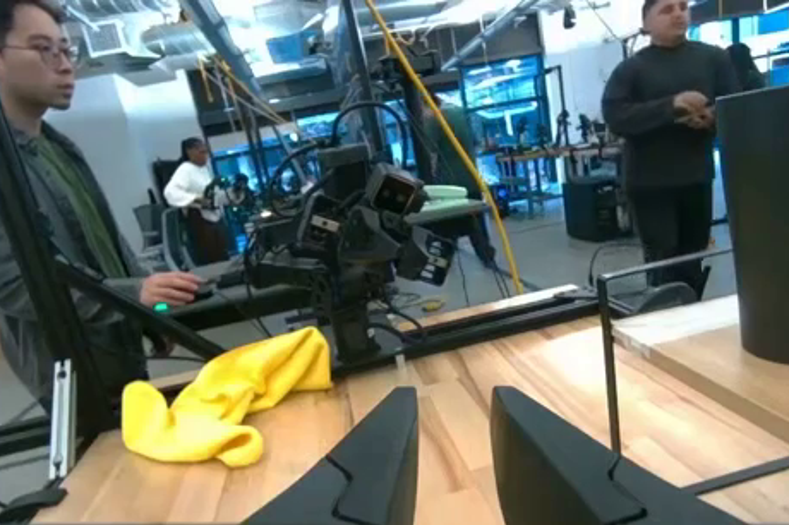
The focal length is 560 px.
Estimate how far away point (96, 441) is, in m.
0.71
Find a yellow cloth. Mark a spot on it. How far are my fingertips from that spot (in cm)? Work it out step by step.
Where the fingertips would meet: at (464, 408), depth ≈ 10.9 cm
Yellow cloth: at (186, 431), depth ≈ 63.6 cm
Forward = object depth − fingertip depth = 63.6 − 10.9 = 52.7 cm
Right of the fingertips ≈ -26.7 cm
Down from the fingertips ≈ 11.7 cm
Straight-line distance = √(forward² + right² + down²) = √(52.7² + (-26.7)² + 11.7²) = 60.2 cm
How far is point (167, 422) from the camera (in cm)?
66.4
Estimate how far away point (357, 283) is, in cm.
74.0
